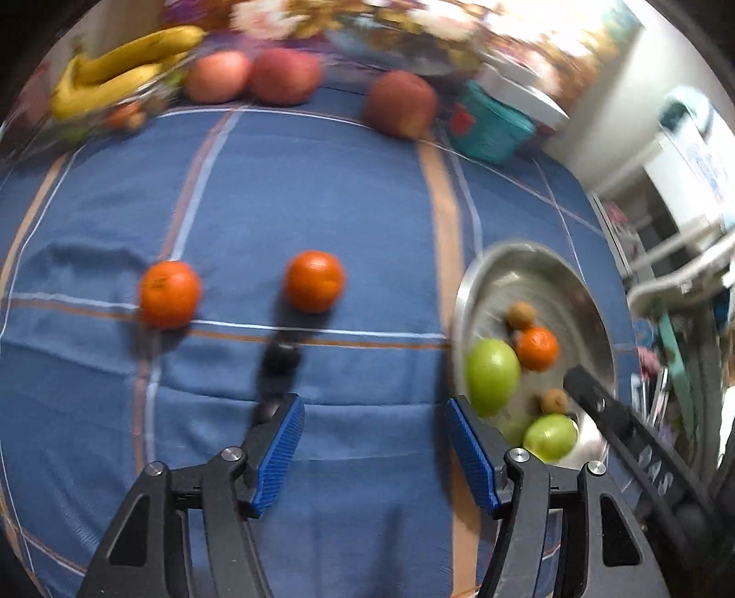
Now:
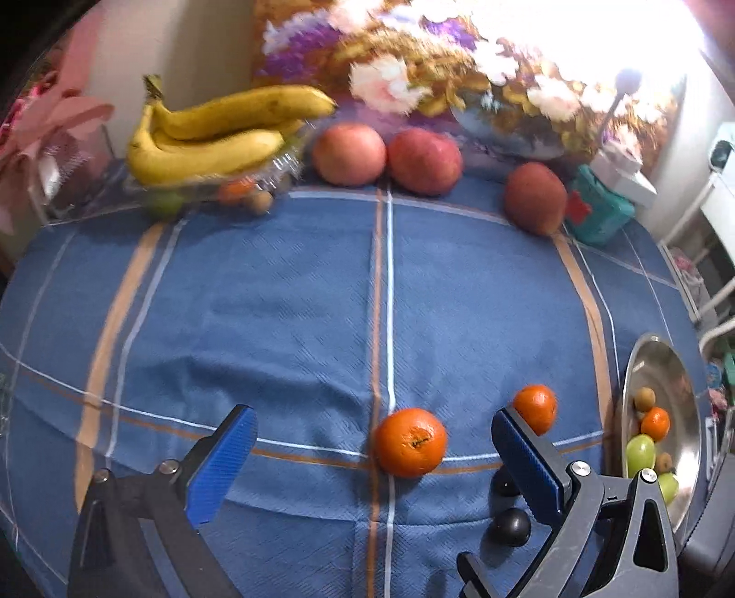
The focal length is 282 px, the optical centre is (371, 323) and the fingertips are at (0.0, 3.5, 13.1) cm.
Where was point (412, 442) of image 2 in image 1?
[154, 283]
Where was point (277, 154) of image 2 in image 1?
[149, 83]
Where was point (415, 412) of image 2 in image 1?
[171, 263]
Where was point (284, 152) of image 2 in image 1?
[155, 80]
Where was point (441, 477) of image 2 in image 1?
[204, 341]
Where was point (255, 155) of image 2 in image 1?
[132, 85]
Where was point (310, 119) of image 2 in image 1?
[182, 51]
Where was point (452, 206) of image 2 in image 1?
[304, 111]
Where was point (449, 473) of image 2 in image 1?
[211, 338]
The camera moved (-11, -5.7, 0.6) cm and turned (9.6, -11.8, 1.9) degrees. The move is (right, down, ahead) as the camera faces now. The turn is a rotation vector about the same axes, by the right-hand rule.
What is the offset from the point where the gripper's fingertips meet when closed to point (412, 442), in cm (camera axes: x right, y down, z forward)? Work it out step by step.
Match in image 1: (154, 283)
Lens distortion: too large to triangulate
Depth: about 13.4 cm
Right of the camera: about 2.1 cm
Down from the camera: about 6.1 cm
Offset = (right, down, depth) - fingertips = (2.1, 6.1, 13.4) - (0.0, 3.5, 13.1) = (2.1, 2.6, 0.3) cm
Between the fingers? no
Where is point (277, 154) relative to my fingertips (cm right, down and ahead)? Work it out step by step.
Match in image 1: (149, 83)
Lens distortion: too large to triangulate
Depth: about 19.5 cm
Right of the camera: about -7.8 cm
Down from the camera: about -14.0 cm
Offset = (right, down, depth) - fingertips = (-7.8, -14.0, 19.5) - (0.0, 3.5, 13.1) = (-7.8, -17.5, 6.4) cm
Between the fingers? no
